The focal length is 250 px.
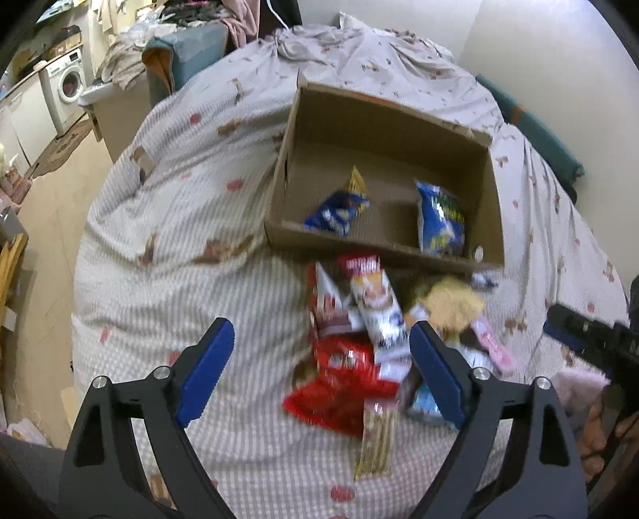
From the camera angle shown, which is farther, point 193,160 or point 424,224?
point 193,160

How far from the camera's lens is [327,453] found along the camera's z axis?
0.566ft

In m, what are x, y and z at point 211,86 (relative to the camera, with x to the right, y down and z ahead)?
(-0.220, -0.343, 0.373)

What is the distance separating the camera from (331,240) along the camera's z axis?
0.217 metres

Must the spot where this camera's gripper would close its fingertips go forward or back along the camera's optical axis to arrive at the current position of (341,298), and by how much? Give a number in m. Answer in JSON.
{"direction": "forward", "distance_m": 0.082}

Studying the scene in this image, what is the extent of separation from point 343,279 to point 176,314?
6.63 inches

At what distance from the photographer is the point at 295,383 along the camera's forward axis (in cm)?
21.0

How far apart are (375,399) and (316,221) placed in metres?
0.189

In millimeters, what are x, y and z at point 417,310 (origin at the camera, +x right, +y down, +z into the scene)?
(88, 50, 208)

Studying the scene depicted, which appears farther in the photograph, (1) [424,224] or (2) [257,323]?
(1) [424,224]

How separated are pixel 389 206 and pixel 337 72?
2.449ft

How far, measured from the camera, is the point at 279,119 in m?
0.404

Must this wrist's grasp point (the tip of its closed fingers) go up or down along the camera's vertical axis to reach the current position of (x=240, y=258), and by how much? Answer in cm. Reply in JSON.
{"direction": "up", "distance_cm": 3.2}

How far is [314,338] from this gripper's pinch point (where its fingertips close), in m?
0.087

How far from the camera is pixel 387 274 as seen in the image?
0.964 ft

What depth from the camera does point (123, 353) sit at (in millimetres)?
177

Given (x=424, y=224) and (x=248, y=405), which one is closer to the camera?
(x=248, y=405)

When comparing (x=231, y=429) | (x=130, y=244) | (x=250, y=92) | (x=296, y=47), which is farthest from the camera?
(x=296, y=47)

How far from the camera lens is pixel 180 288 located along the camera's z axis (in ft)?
0.721

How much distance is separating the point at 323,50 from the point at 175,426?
3.907 ft

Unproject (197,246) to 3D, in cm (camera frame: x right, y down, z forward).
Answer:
(-14.6, -1.1, 26.5)

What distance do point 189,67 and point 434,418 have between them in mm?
676

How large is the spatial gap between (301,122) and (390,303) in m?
0.257

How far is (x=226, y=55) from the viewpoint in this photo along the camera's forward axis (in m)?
0.569

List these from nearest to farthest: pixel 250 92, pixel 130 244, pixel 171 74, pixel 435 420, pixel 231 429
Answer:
pixel 231 429
pixel 435 420
pixel 130 244
pixel 171 74
pixel 250 92

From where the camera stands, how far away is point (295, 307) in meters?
0.246

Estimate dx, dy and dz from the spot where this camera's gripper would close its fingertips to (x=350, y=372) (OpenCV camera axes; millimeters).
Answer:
(24, 57, 47)
